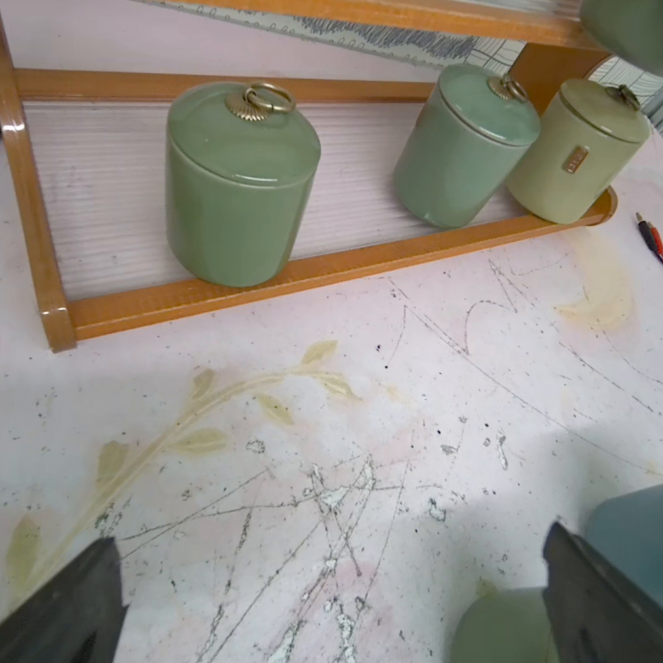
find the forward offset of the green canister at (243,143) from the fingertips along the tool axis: The green canister at (243,143) lies ahead of the gripper tips, along the gripper axis, by 15 centimeters.
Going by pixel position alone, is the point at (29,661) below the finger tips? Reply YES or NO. YES.
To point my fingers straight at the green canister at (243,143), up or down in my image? To point straight at the green canister at (243,143), the robot's hand shifts in its camera picture up.
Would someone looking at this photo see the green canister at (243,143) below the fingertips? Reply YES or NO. NO.
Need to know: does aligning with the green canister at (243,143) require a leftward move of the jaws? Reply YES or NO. YES
